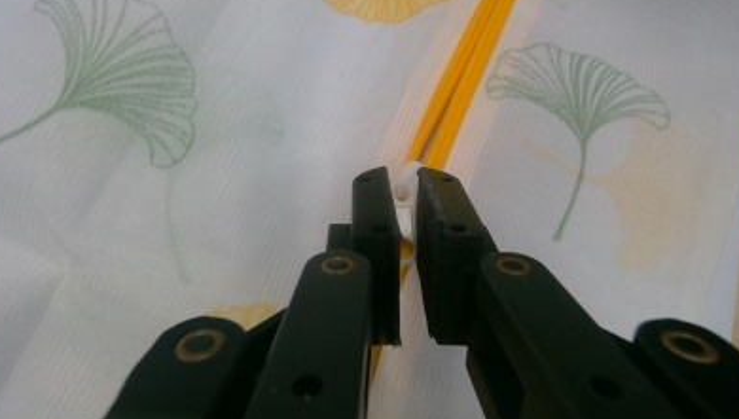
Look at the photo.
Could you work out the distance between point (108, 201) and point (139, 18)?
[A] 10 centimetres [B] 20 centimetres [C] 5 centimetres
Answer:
[C]
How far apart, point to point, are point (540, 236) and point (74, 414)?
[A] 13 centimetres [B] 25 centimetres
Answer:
[A]
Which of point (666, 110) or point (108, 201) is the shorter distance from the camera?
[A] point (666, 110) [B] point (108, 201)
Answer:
[B]
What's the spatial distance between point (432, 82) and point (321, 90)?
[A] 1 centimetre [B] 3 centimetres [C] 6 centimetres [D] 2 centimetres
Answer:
[B]
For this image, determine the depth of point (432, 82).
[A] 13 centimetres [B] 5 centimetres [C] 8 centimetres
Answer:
[A]
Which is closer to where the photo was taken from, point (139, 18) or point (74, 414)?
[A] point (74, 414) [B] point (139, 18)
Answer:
[A]
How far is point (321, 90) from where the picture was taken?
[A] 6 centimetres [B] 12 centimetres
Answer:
[B]
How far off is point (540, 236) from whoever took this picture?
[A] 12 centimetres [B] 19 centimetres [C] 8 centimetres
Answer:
[A]
